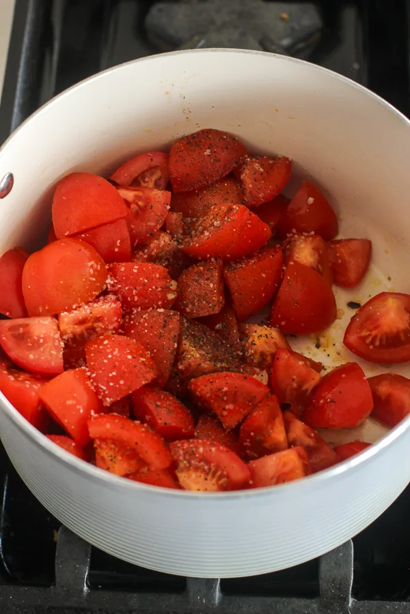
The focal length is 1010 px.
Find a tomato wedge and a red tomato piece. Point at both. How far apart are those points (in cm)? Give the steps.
Tomato wedge: at (62, 277), depth ≈ 51.6 cm
Red tomato piece: at (227, 234), depth ≈ 54.2 cm
Gap in the image plane ≈ 8.8 cm
Depth gap = 54.2 - 51.6 = 2.6 cm
Straight-line distance = √(gap in the image plane² + depth gap²) = √(8.8² + 2.6²) = 9.2 cm
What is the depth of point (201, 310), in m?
0.537
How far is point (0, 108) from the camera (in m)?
0.597
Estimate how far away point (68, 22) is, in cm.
63.2
